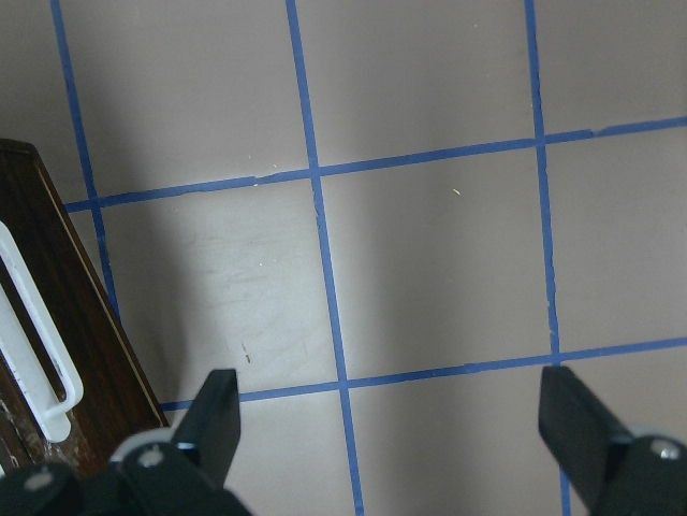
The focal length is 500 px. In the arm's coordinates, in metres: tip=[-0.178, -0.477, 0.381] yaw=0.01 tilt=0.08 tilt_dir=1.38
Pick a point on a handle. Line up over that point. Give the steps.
Handle: at (46, 407)
Going straight down, the gripper lands at: (365, 247)
Offset right in the picture ≈ -0.253 m
Offset up in the picture ≈ -0.103 m
Picture right, in the arm's axes = (cos(yaw), sin(yaw)) = (cos(0.01), sin(0.01)) = (1.000, 0.010)
Picture up, in the arm's axes = (-sin(yaw), cos(yaw)) = (-0.010, 1.000)
Move = offset right · picture right + offset up · picture up = -0.253 · (1.000, 0.010) + (-0.103) · (-0.010, 1.000) = (-0.252, -0.106) m
New position = tip + move = (-0.178, -0.477) + (-0.252, -0.106) = (-0.430, -0.583) m
Distance to move = √((-0.252)² + (-0.106)²) = 0.273 m
Lined up already (within 0.02 m)? 0.273 ≥ 0.02, so no
